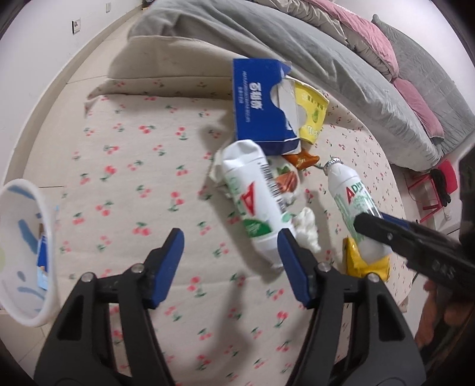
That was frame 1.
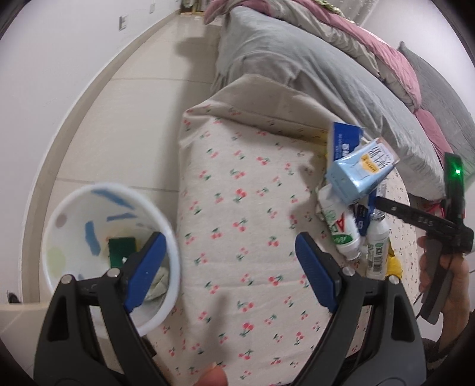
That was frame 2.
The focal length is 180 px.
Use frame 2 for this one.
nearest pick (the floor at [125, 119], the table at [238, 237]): table
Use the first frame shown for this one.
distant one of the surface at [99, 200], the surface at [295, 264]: surface at [99, 200]
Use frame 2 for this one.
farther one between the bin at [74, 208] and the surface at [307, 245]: bin at [74, 208]
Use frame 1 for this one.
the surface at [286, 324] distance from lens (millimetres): 136
